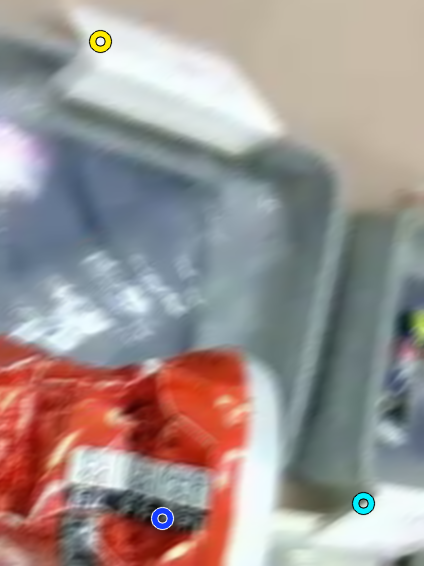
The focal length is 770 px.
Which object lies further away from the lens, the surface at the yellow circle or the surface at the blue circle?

the surface at the yellow circle

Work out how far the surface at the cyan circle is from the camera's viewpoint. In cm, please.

roughly 55.0 cm

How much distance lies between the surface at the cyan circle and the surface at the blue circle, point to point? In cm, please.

roughly 47.5 cm

